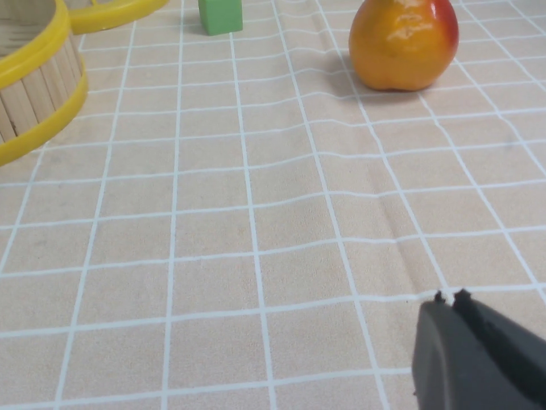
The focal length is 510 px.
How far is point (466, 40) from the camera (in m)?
0.473
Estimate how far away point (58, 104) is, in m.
0.392
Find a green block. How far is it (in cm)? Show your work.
Pixel: (221, 24)
Edge pixels: (200, 17), (242, 17)
Size in pixels = 242 - 200 = 42 px
True size ≈ 4.1 cm
Depth = focal length × true size / size in pixels = 510 × 4.1 / 42 = 49.8 cm
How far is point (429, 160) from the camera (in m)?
0.348
